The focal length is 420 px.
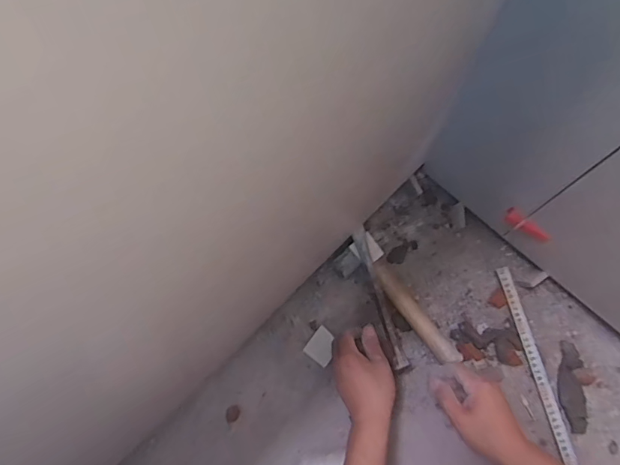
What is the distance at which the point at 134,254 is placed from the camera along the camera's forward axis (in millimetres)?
747

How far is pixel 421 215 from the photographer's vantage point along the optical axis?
2.461 ft

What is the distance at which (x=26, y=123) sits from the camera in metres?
0.633

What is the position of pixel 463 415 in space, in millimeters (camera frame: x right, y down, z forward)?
(192, 228, 527)

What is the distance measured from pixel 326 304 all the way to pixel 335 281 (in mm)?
41

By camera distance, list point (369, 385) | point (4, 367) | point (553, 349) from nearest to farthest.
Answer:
point (369, 385), point (4, 367), point (553, 349)

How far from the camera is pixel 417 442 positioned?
64.2 centimetres

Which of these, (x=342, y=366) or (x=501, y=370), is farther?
(x=501, y=370)

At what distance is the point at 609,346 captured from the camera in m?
0.677

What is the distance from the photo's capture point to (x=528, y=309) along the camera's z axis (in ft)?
2.297

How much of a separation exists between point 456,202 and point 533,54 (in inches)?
11.08

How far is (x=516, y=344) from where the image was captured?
2.201ft

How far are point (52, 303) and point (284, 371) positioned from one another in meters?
0.387

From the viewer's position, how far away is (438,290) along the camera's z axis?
715 mm

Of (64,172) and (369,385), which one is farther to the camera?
(64,172)

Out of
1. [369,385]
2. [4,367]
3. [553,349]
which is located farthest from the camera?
[553,349]

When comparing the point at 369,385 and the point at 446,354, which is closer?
the point at 369,385

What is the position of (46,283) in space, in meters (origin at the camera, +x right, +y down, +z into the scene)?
(-0.421, 0.082, 0.676)

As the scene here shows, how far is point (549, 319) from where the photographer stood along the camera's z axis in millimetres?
693

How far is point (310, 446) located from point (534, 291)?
0.453m

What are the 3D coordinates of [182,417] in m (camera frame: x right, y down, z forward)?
(-0.195, 0.283, 0.648)

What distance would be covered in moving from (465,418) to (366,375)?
13.0 centimetres

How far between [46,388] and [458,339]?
63.5 cm
